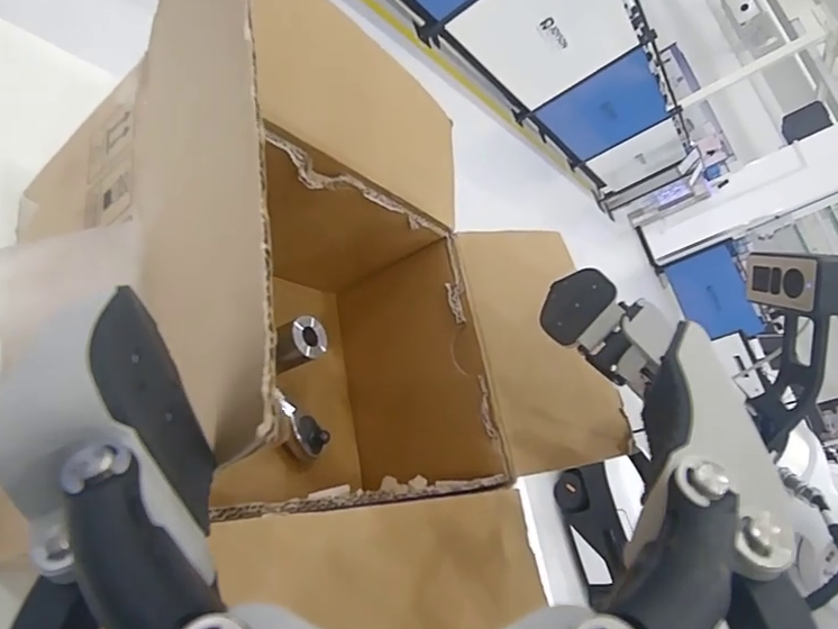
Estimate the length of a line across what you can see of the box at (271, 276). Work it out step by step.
Physical span ≈ 43.1 cm
Endpoints: (112, 92), (540, 587)
Span in the image = √((540 − 112)² + (587 − 92)²) = 654 px
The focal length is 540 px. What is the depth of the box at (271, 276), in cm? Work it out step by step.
Distance from the camera = focal length × physical span / span in the image = 540 × 43.1 / 654 = 35.6 cm
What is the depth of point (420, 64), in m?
2.965
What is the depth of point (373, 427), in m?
0.536
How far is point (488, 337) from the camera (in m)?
0.486
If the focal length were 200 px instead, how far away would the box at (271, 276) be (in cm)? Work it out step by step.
Distance from the camera = focal length × physical span / span in the image = 200 × 43.1 / 654 = 13.2 cm
